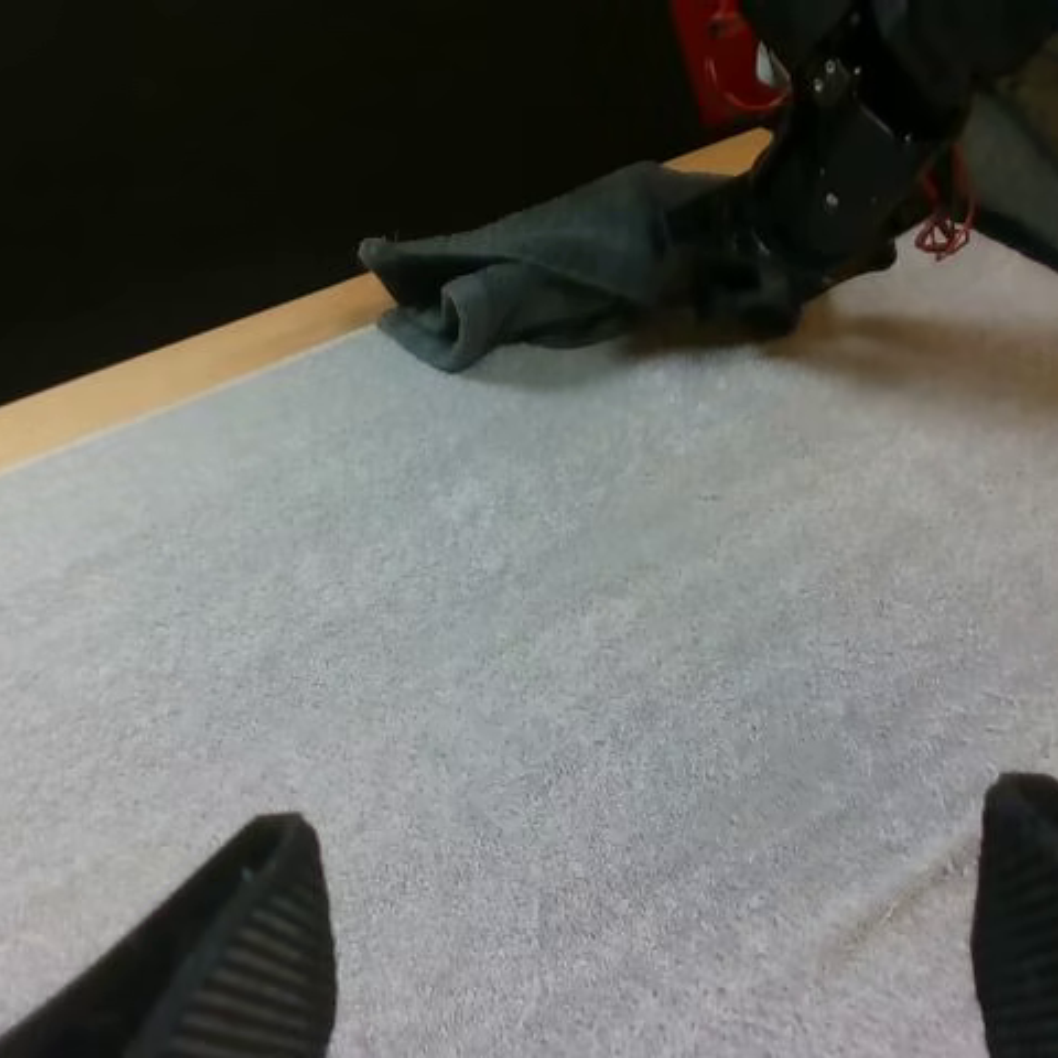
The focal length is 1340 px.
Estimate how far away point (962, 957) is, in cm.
45.9
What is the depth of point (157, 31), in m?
0.74
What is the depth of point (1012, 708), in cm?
54.4
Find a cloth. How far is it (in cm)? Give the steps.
Pixel: (569, 270)
Edge pixels: (567, 195), (586, 341)
Size in pixels = sqrt((586 - 567)**2 + (341 - 195)**2) = 147 px
Physical size ~ 7.7 cm
Depth = focal length * physical size / size in pixels = 1340 * 7.7 / 147 = 70.2 cm
